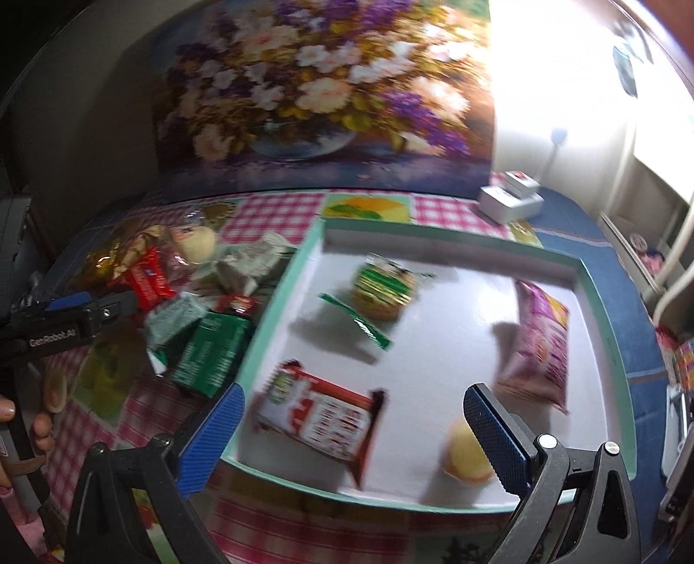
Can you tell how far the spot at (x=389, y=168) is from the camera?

Looks like 0.34 metres.

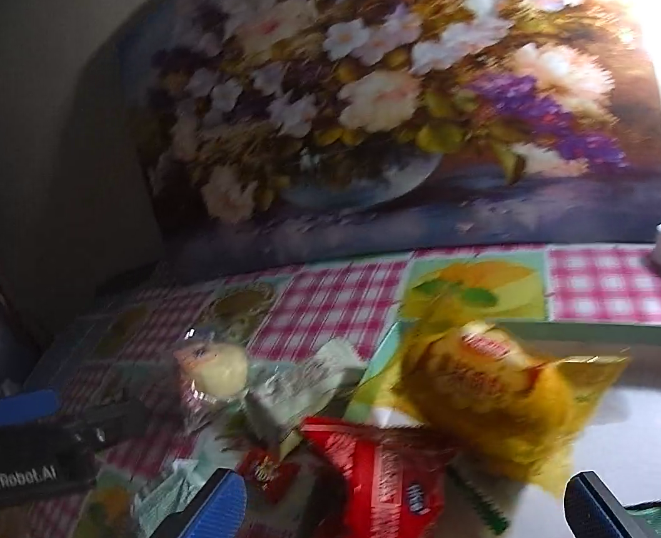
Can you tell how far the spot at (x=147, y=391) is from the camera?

Looks like 0.35 metres.

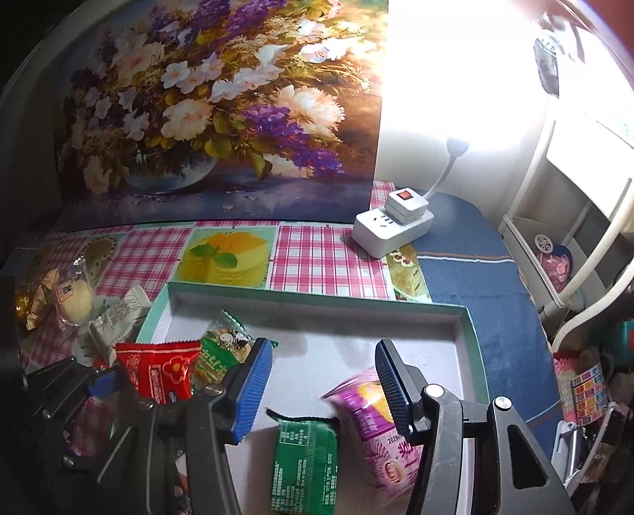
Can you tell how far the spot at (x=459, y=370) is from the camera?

Looks like 0.19 metres.

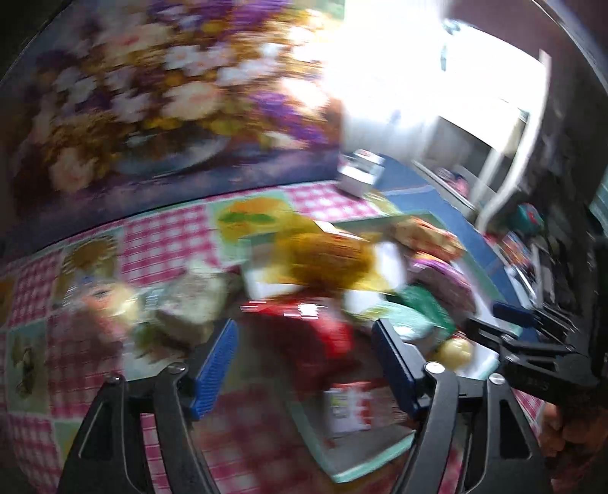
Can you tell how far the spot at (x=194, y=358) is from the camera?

Looks like 0.08 metres.

